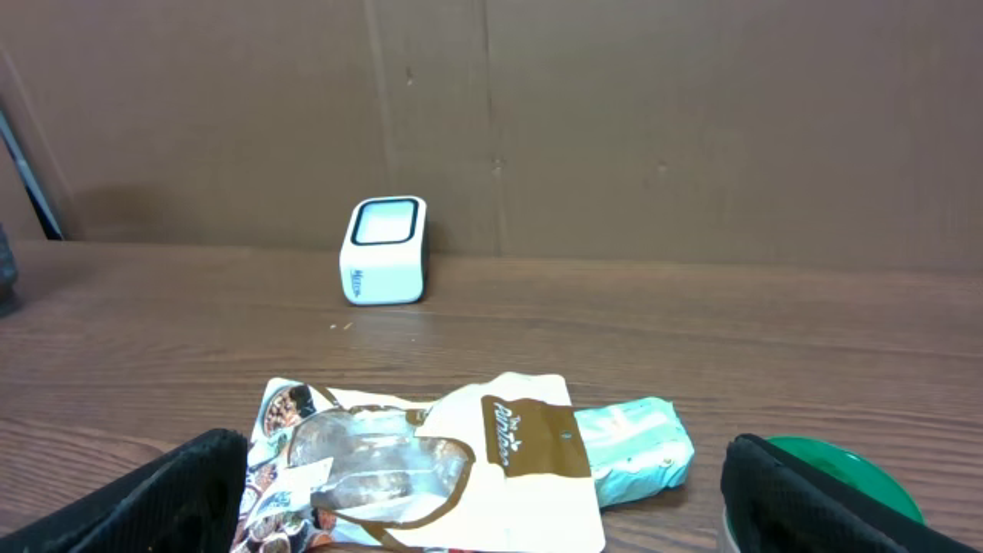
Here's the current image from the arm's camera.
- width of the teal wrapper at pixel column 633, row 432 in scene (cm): 6.1
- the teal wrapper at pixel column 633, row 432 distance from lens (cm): 31.5
